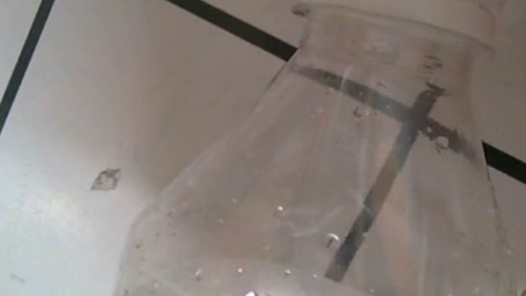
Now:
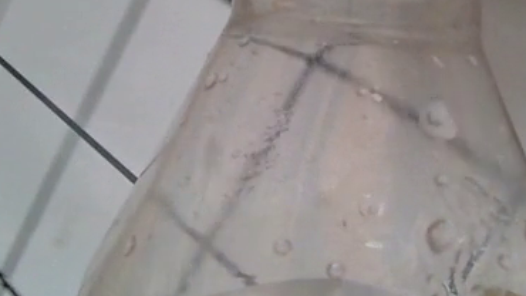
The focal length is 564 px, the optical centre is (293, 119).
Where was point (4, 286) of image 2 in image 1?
out of view
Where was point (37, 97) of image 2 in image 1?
out of view
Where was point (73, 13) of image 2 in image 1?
out of view
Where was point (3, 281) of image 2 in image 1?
out of view
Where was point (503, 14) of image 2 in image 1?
out of view
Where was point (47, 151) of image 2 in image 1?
out of view
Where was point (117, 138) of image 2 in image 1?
out of view
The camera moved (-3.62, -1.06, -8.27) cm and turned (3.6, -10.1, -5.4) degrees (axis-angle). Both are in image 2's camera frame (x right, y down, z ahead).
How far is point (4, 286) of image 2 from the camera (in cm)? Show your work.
Match in image 1: out of view, so can't triangulate
Estimated depth ≈ 31.8 cm
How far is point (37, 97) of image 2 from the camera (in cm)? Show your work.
Match in image 1: out of view, so can't triangulate
Estimated depth ≈ 31.5 cm
